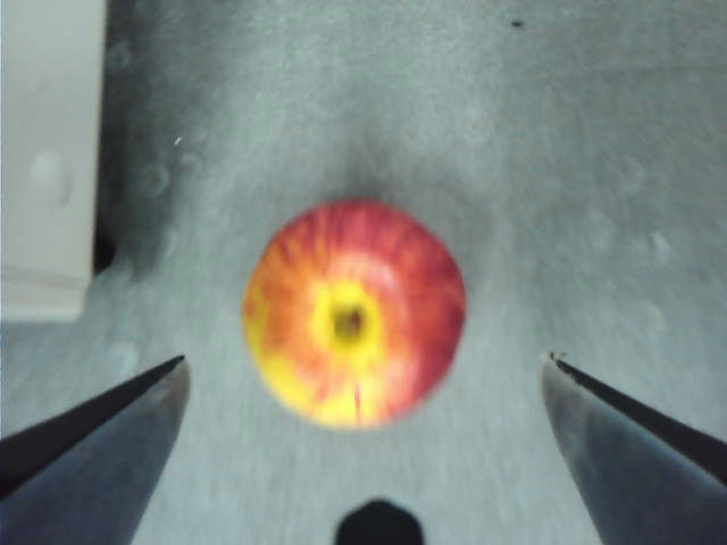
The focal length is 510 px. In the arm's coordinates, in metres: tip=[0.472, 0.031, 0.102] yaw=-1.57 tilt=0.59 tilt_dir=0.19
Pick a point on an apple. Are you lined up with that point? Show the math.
Apple: at (354, 312)
Spot straight below the gripper: (381, 370)
Gap right in the picture ~ -0.008 m
Gap up in the picture ~ 0.018 m
Picture right, in the arm's axes = (cos(yaw), sin(yaw)) = (cos(-1.57), sin(-1.57)) = (0.001, -1.000)
Picture up, in the arm's axes = (-sin(yaw), cos(yaw)) = (1.000, 0.001)
Move = gap right * picture right + gap up * picture up = -0.008 * (0.001, -1.000) + 0.018 * (1.000, 0.001) = (0.018, 0.008) m
Target = tip + move = (0.472, 0.031) + (0.018, 0.008) = (0.490, 0.039) m
Length of the move = sqrt(0.018**2 + 0.008**2) = 0.01970 m
Lined up (within 0.02 m)? 0.01970 < 0.02, so yes
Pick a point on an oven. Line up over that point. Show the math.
Oven: at (46, 159)
Spot straight below the gripper: (381, 370)
Gap right in the picture ~ -0.115 m
Gap up in the picture ~ 0.070 m
Picture right, in the arm's axes = (cos(yaw), sin(yaw)) = (cos(-1.57), sin(-1.57)) = (0.001, -1.000)
Picture up, in the arm's axes = (-sin(yaw), cos(yaw)) = (1.000, 0.001)
Move = gap right * picture right + gap up * picture up = -0.115 * (0.001, -1.000) + 0.070 * (1.000, 0.001) = (0.070, 0.115) m
Target = tip + move = (0.472, 0.031) + (0.070, 0.115) = (0.542, 0.146) m
Length of the move = sqrt(0.070**2 + 0.115**2) = 0.135 m
Lined up already (within 0.02 m)? 0.135 >= 0.02, so no
